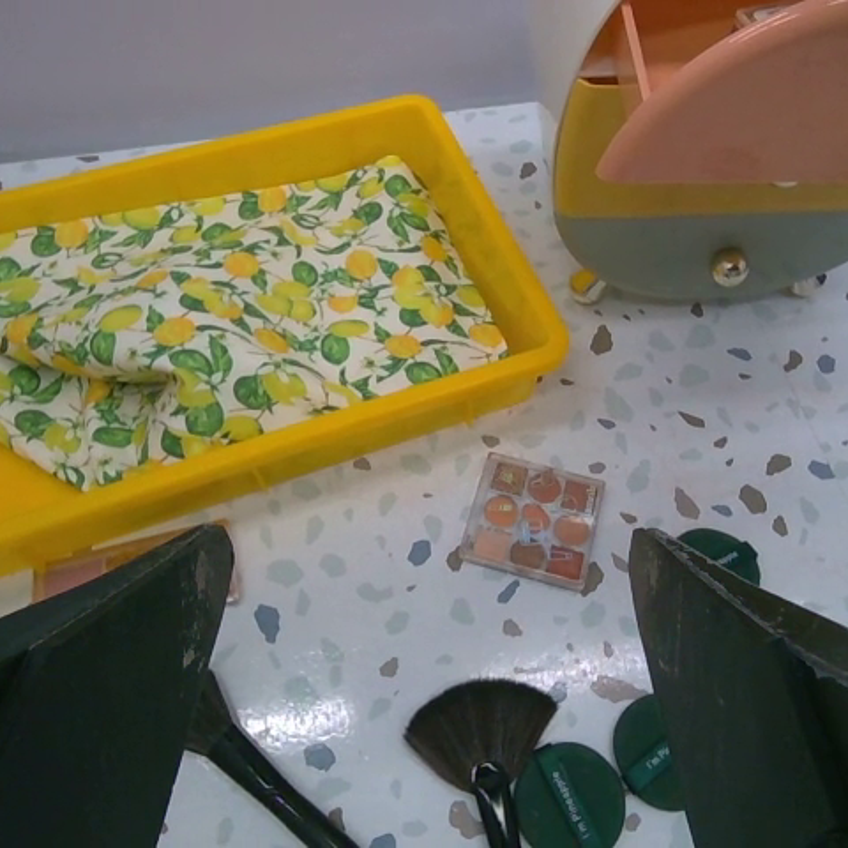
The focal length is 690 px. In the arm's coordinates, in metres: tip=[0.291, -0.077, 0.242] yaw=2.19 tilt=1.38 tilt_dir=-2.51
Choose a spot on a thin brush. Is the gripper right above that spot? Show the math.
Thin brush: pixel (477, 732)
Going straight down, the gripper lands at: (450, 710)
Offset right in the picture ~ 0.014 m
Offset up in the picture ~ -0.010 m
Picture right, in the arm's axes = (cos(yaw), sin(yaw)) = (cos(2.19), sin(2.19)) = (-0.580, 0.814)
Picture up, in the arm's axes = (-sin(yaw), cos(yaw)) = (-0.814, -0.580)
Move = offset right * picture right + offset up * picture up = 0.014 * (-0.580, 0.814) + (-0.010) * (-0.814, -0.580) = (0.000, 0.017) m
New position = tip + move = (0.291, -0.077) + (0.000, 0.017) = (0.291, -0.060) m
Distance to move = sqrt(0.000**2 + 0.017**2) = 0.017 m
Lined up (within 0.02 m)? 0.017 < 0.02, so yes
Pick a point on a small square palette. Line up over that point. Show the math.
Small square palette: pixel (532, 522)
Going straight down, the gripper lands at: (450, 710)
Offset right in the picture ~ 0.045 m
Offset up in the picture ~ 0.099 m
Picture right, in the arm's axes = (cos(yaw), sin(yaw)) = (cos(2.19), sin(2.19)) = (-0.580, 0.814)
Picture up, in the arm's axes = (-sin(yaw), cos(yaw)) = (-0.814, -0.580)
Move = offset right * picture right + offset up * picture up = 0.045 * (-0.580, 0.814) + 0.099 * (-0.814, -0.580) = (-0.107, -0.021) m
New position = tip + move = (0.291, -0.077) + (-0.107, -0.021) = (0.184, -0.098) m
Distance to move = sqrt((-0.107)**2 + (-0.021)**2) = 0.109 m
Already lined up (within 0.02 m)? 0.109 >= 0.02, so no
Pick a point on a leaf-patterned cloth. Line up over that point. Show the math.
Leaf-patterned cloth: pixel (156, 334)
Going straight down, the gripper lands at: (450, 710)
Offset right in the picture ~ -0.159 m
Offset up in the picture ~ 0.180 m
Picture right, in the arm's axes = (cos(yaw), sin(yaw)) = (cos(2.19), sin(2.19)) = (-0.580, 0.814)
Picture up, in the arm's axes = (-sin(yaw), cos(yaw)) = (-0.814, -0.580)
Move = offset right * picture right + offset up * picture up = -0.159 * (-0.580, 0.814) + 0.180 * (-0.814, -0.580) = (-0.054, -0.234) m
New position = tip + move = (0.291, -0.077) + (-0.054, -0.234) = (0.237, -0.311) m
Distance to move = sqrt((-0.054)**2 + (-0.234)**2) = 0.240 m
Already lined up (within 0.02 m)? 0.240 >= 0.02, so no
